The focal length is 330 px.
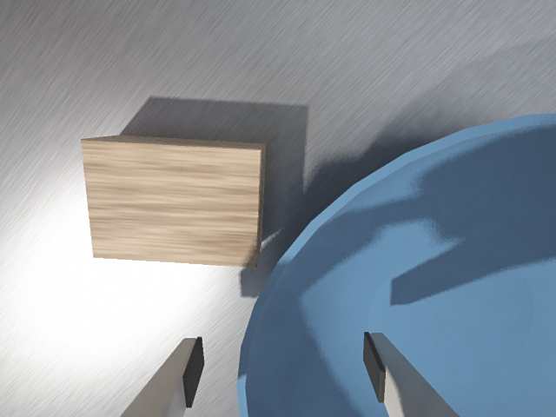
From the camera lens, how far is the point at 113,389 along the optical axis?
0.180 meters

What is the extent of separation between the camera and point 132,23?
0.432ft

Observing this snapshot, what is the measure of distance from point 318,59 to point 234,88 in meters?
0.036

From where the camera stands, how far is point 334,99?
0.452ft

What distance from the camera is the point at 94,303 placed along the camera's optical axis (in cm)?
16.6

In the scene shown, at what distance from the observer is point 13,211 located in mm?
154

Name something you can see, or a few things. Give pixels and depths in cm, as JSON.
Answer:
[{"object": "block", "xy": [175, 200], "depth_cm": 12.2}, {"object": "bowl", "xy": [420, 284], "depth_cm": 15.5}]

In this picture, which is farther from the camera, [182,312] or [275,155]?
[182,312]

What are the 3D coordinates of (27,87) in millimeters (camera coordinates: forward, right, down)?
(139, -106, -51)

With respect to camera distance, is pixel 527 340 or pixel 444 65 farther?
pixel 527 340

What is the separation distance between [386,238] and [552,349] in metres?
0.103

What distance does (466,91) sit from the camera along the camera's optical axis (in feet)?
0.445

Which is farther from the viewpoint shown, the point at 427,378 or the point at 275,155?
the point at 427,378

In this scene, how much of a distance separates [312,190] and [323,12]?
7.1 cm

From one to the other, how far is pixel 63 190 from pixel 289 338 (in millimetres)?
122

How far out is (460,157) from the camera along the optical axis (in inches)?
4.52

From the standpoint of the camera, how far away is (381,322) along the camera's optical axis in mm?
160

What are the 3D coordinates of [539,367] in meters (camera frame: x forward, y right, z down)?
(0.164, 0.129, 0.079)
